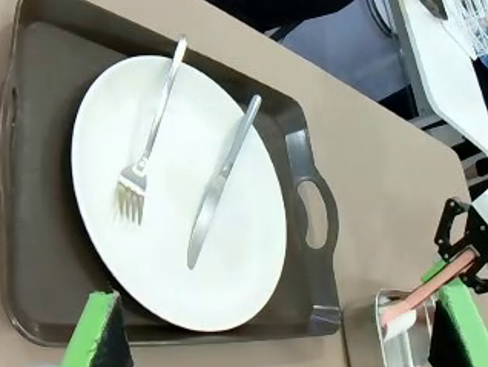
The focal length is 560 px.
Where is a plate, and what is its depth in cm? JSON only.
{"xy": [217, 295], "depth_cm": 47.7}
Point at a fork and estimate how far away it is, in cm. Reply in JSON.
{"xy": [131, 183], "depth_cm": 45.0}
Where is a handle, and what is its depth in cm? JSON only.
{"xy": [183, 42], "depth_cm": 52.1}
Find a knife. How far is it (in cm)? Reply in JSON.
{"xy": [214, 191], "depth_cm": 52.4}
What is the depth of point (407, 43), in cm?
141.1
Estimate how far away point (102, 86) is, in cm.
44.7
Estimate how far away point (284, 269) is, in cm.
58.8
